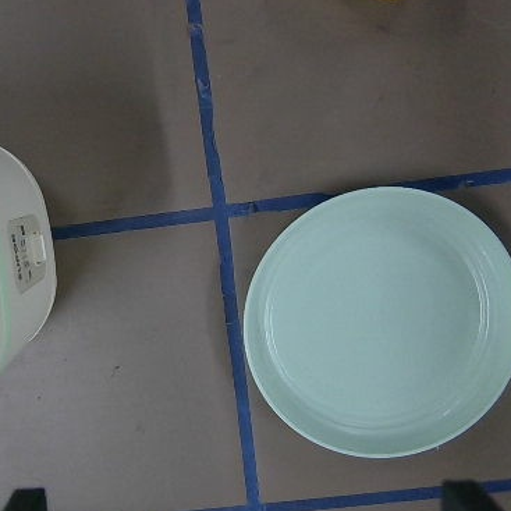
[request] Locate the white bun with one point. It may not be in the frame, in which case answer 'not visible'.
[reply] not visible
